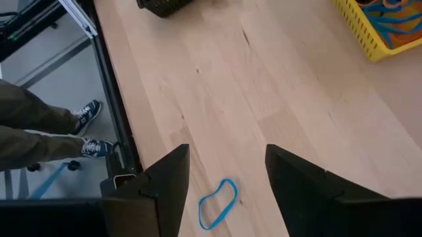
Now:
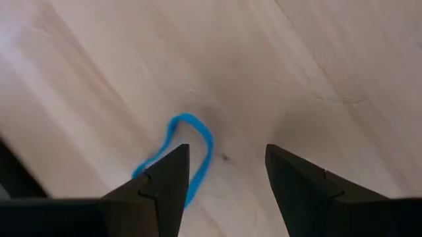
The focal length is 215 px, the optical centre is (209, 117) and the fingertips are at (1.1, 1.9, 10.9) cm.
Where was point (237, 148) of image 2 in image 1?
[246, 198]
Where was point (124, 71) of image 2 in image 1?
[208, 156]
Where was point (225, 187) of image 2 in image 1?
[238, 217]
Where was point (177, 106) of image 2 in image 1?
[225, 174]
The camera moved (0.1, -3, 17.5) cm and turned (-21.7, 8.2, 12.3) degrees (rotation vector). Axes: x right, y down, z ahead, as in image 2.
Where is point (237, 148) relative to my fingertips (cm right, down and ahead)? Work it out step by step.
In image 1: (246, 198)
Lens distortion: small
With the camera's turn undone = (246, 198) rotated by (21.7, -8.2, -12.3) degrees = (220, 107)
Parallax in y = 107 - 148 = -41 px
Pixels from centre = 107 - 117 = -10 px
Depth = (focal length * move down - pixels from centre * move ahead) / parallax = (215 * (-3) - (-10) * 17.5) / (-41) = (-645 - (-175)) / (-41) = -470 / (-41) = 11.5 cm
Right of the camera = (x - centre x) * depth / focal length = (237 - 209) * 11.5 / 215 = 1.5 cm
Down from the camera = (y - centre y) * depth / focal length = (148 - 117) * 11.5 / 215 = 1.7 cm
From the fingertips = (right, down, depth) - fingertips = (1.5, 1.7, 11.5) - (1.1, 1.9, 10.9) = (0.4, -0.2, 0.6) cm
Would closing now pinch that exact spot? maybe
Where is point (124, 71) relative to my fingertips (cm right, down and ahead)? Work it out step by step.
In image 1: (208, 156)
Lens distortion: small
With the camera's turn undone = (208, 156) rotated by (21.7, -8.2, -12.3) degrees = (176, 77)
Parallax in x = 176 - 124 = 52 px
Pixels from centre = 176 - 209 = -33 px
Depth = (focal length * move right - pixels from centre * move ahead) / parallax = (215 * 0.1 - (-33) * 17.5) / 52 = (21.5 - (-577.5)) / 52 = 599 / 52 = 11.5 cm
Right of the camera = (x - centre x) * depth / focal length = (124 - 209) * 11.5 / 215 = -4.5 cm
Down from the camera = (y - centre y) * depth / focal length = (71 - 117) * 11.5 / 215 = -2.5 cm
From the fingertips = (right, down, depth) - fingertips = (-4.5, -2.5, 11.5) - (1.1, 1.9, 10.9) = (-5.6, -4.4, 0.6) cm
Would closing now pinch that exact spot? no
